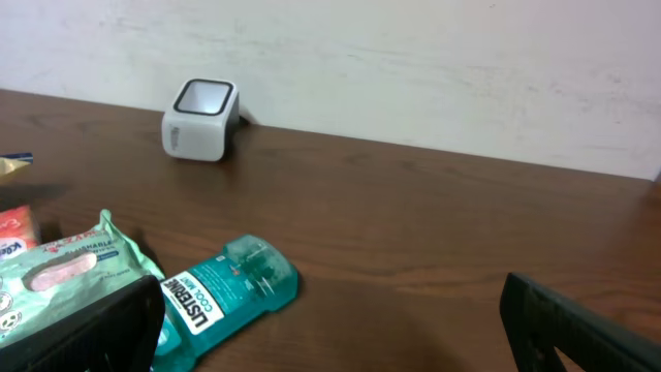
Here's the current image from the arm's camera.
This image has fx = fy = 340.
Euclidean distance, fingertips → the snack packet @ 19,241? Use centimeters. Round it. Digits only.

31

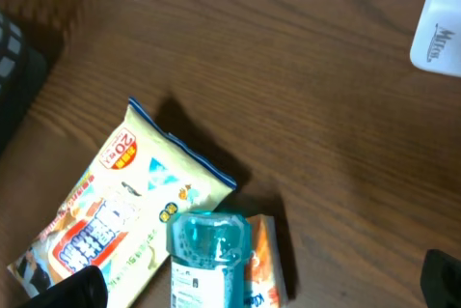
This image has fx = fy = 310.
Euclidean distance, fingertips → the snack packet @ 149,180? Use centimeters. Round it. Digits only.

20

